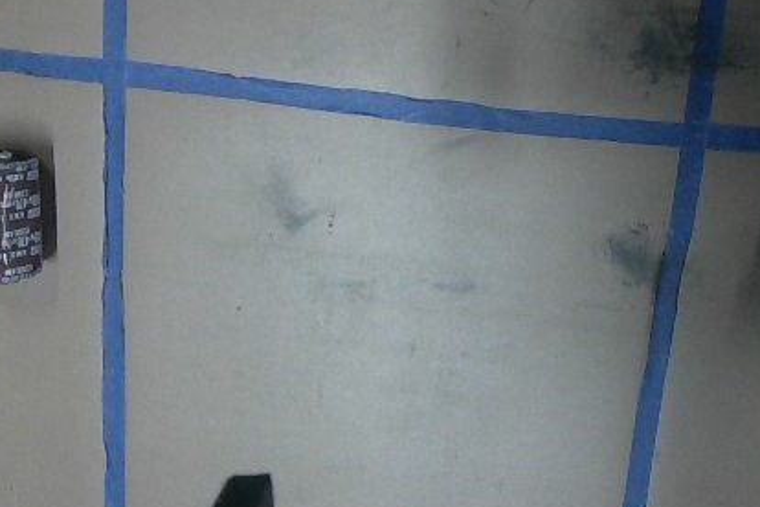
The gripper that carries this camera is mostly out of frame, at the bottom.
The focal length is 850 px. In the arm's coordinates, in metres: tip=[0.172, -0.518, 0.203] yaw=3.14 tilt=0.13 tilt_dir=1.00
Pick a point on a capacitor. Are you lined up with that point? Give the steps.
Capacitor: pixel (0, 180)
Going straight down, the gripper lands at: (524, 215)
Gap right in the picture: about -0.210 m
Gap up in the picture: about 0.021 m
Picture right, in the arm's axes = (cos(yaw), sin(yaw)) = (cos(3.14), sin(3.14)) = (-1.000, 0.002)
Picture up, in the arm's axes = (-sin(yaw), cos(yaw)) = (-0.002, -1.000)
Move = gap right * picture right + gap up * picture up = -0.210 * (-1.000, 0.002) + 0.021 * (-0.002, -1.000) = (0.210, -0.021) m
Goal = tip + move = (0.172, -0.518) + (0.210, -0.021) = (0.382, -0.539) m
Length of the move = sqrt(0.210^2 + (-0.021)^2) = 0.211 m
Lined up (within 0.02 m)? 0.211 >= 0.02, so no
